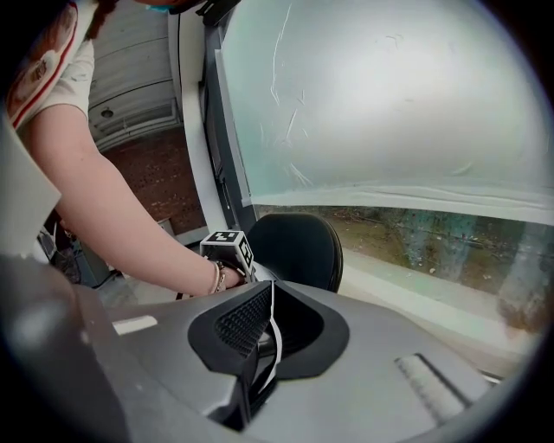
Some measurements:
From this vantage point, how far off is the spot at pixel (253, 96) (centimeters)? I'd say 42.4 centimeters.
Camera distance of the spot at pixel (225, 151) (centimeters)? It's about 70.1 centimeters away.
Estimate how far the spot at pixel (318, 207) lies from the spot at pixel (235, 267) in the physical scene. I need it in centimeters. approx 27.2 centimeters
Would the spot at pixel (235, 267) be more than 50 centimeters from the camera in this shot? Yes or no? No.
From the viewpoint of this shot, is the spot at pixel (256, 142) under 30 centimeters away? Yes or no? No.
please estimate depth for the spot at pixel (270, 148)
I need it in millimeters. It's 447 millimeters away.
